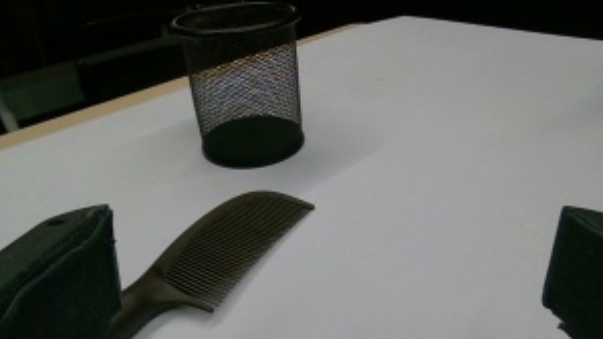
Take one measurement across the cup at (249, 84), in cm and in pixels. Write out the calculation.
Actual span: about 7.6 cm
Edges: (191, 87), (298, 82)
Span in the image = sqrt((298 - 191)^2 + (87 - 82)^2) = 107 px
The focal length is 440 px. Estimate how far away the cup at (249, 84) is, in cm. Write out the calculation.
Depth = focal length * actual span / span in the image = 440 * 7.6 / 107 = 31.3 cm
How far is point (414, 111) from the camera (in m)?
0.390
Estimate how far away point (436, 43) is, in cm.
55.6
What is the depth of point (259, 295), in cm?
22.2
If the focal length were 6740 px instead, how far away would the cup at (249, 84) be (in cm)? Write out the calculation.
Depth = focal length * actual span / span in the image = 6740 * 7.6 / 107 = 478.7 cm
